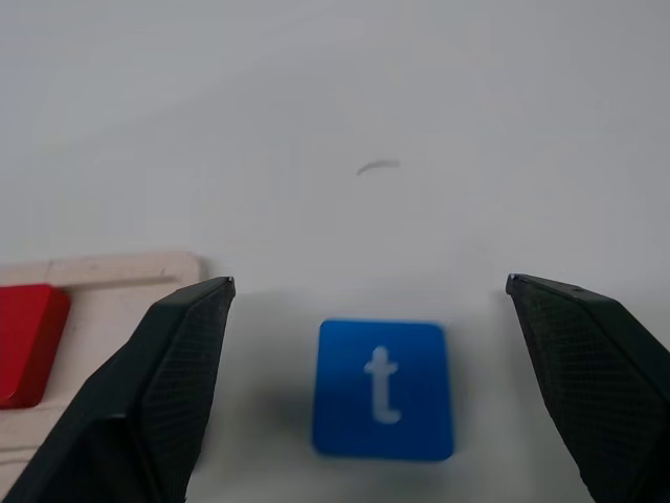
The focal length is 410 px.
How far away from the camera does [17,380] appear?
9.5cm

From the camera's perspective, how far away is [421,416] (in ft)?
0.295

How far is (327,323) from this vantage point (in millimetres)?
103

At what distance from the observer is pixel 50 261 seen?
117 millimetres

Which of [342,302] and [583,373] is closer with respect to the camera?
[583,373]

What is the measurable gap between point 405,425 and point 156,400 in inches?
2.08

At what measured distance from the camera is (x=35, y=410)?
97 millimetres

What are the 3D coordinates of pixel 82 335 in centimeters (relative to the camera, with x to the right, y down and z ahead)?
(-6.5, 2.2, 10.7)

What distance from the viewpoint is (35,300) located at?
0.107 metres

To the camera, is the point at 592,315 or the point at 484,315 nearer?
the point at 592,315

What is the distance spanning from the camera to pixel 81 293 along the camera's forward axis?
11.4cm

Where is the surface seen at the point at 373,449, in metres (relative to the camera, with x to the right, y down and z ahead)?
(0.009, 0.042, 0.087)

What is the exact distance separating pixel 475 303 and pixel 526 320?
0.058 feet

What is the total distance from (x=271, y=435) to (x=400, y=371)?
3.2cm

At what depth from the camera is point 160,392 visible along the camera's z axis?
0.063 meters

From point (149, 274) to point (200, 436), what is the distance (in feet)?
0.168

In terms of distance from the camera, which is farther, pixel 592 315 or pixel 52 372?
pixel 52 372

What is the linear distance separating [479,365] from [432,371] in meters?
0.013

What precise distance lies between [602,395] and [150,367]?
0.073 m

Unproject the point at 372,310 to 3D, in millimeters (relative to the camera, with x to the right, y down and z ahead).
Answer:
(11, 16, 108)

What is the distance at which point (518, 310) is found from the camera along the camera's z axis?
0.093 m
